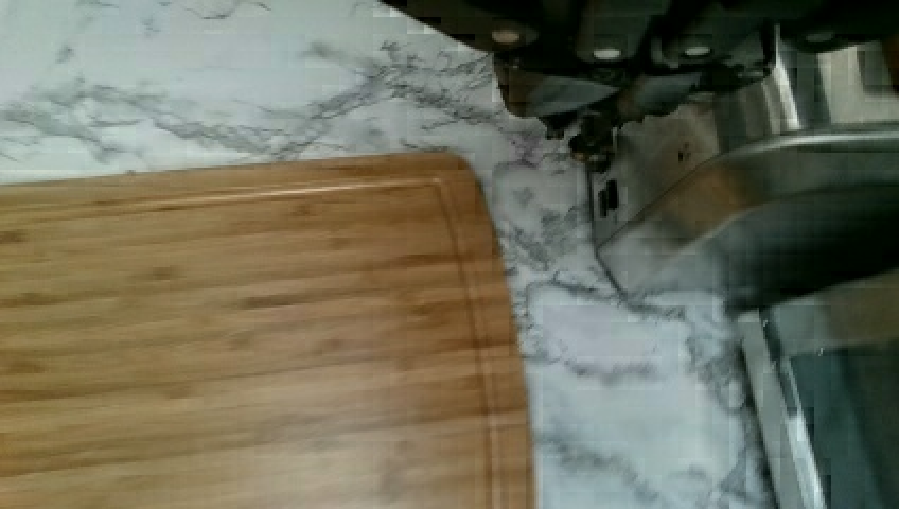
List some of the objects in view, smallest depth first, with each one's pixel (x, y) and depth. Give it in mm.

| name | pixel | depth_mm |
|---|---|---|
| stainless steel sink | [823, 367] | 345 |
| wooden cutting board | [310, 334] | 366 |

